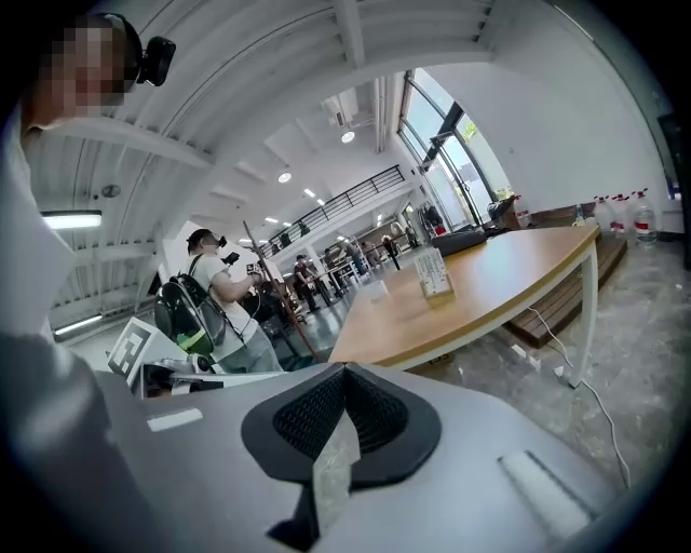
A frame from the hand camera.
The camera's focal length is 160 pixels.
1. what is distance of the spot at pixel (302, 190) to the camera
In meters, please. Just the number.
5.597
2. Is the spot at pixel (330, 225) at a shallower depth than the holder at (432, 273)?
no
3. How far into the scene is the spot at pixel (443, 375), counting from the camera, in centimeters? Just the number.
93.0
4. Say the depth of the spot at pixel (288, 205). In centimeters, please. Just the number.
577.5
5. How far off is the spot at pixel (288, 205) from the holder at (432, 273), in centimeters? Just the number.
651.7
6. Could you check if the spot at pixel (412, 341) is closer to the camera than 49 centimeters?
yes
